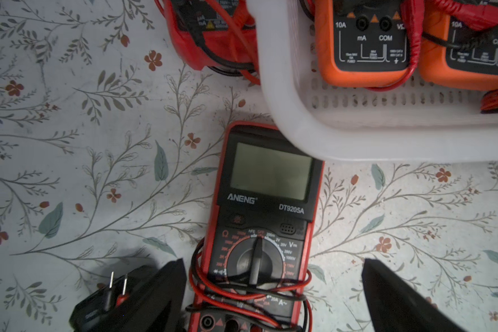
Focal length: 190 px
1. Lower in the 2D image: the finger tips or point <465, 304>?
point <465, 304>
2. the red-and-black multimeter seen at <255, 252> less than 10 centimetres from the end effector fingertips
yes
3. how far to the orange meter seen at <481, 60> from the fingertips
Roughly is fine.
approximately 21 centimetres
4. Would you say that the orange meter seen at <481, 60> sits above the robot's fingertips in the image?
yes
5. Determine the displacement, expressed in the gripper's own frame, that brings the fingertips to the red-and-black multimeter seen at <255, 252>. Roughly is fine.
1 centimetre left, 4 centimetres down and 4 centimetres forward
